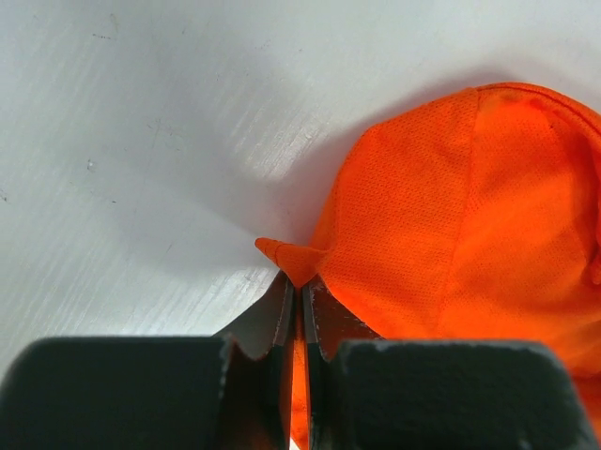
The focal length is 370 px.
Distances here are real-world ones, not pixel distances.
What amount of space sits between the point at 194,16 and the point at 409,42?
75 mm

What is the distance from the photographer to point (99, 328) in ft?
0.494

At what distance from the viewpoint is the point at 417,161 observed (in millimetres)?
144

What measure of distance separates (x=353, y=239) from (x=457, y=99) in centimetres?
6.6

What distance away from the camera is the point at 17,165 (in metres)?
0.121

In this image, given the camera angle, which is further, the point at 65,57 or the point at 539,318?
the point at 539,318

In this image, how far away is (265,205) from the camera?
145 mm

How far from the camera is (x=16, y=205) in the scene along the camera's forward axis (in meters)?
0.125

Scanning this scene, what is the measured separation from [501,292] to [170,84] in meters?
0.167

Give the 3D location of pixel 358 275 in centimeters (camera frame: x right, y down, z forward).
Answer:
(2.4, 1.8, 15.5)

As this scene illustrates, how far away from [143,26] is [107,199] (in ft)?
0.192

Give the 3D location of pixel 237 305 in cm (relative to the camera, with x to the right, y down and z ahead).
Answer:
(-2.7, 3.2, 16.1)

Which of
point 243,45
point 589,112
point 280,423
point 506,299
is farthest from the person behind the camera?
point 506,299

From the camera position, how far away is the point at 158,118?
0.408ft

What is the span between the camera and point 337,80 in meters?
0.132

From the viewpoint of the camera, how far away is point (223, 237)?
0.147 meters

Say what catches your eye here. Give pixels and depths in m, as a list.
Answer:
- orange t-shirt [451,216]: 0.152 m
- table [141,141]: 0.126 m

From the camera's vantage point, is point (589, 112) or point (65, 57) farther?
point (589, 112)
